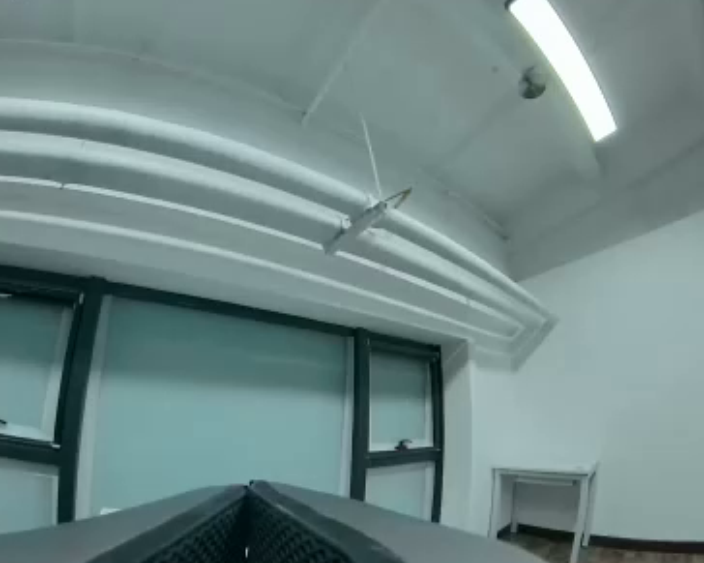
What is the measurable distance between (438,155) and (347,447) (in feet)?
8.462

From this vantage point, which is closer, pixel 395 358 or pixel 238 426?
pixel 238 426

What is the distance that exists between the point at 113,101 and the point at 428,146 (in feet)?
7.955

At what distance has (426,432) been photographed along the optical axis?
236.3 centimetres

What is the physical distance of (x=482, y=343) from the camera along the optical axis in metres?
2.716

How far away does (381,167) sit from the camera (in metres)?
2.481

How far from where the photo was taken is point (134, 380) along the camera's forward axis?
3.756 ft

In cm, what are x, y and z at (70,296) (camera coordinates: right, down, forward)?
(-136.8, 1.3, 101.8)

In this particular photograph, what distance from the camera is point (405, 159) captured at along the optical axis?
2.762 metres

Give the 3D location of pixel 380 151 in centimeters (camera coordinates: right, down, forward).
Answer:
(27.9, -113.3, 263.5)

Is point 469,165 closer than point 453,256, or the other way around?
point 453,256

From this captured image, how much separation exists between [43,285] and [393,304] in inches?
83.56

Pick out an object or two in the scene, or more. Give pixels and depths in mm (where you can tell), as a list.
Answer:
- glazed wall (198,411): 1302 mm
- small white table (579,521)

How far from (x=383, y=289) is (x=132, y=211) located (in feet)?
5.142

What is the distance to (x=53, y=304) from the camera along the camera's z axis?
0.976 m

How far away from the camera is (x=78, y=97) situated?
1.082 m

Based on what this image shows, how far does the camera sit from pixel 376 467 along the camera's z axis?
6.222ft

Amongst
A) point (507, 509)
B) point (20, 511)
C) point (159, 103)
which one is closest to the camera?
point (20, 511)
